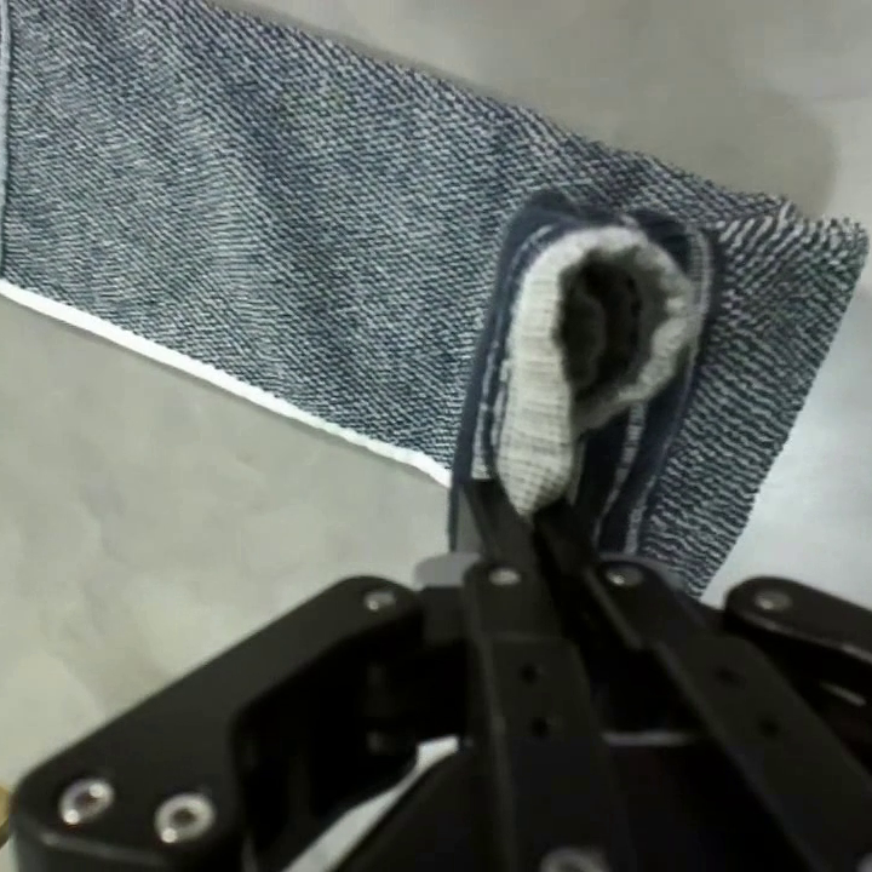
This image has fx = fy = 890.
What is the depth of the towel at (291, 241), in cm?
40.4
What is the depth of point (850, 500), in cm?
34.5
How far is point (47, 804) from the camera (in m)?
0.083
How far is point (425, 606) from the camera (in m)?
0.127
